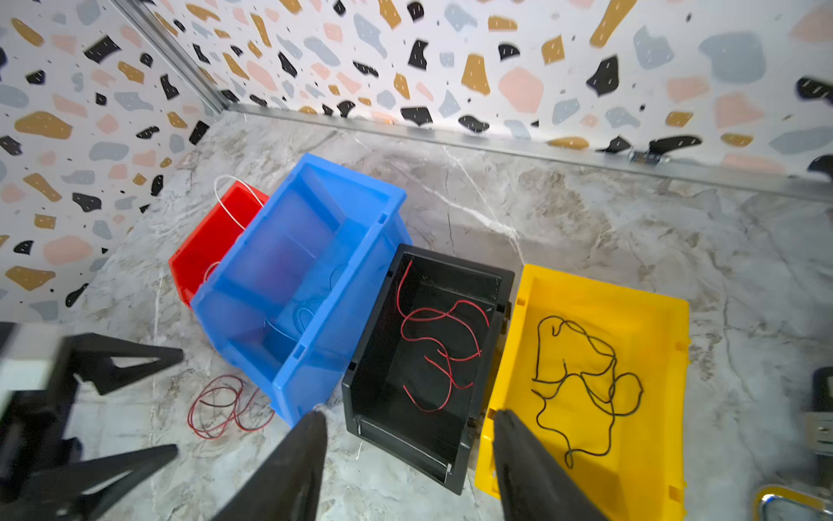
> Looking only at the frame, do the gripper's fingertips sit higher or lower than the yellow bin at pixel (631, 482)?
higher
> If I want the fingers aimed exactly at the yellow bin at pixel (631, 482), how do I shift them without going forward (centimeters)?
right 16.8 centimetres and down 15.4 centimetres
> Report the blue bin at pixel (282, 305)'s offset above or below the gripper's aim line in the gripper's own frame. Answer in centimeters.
down 13.0 centimetres
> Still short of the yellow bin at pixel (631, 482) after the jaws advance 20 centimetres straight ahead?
no
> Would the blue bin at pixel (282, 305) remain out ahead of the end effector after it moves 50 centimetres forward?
no
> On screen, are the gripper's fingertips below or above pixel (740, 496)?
above
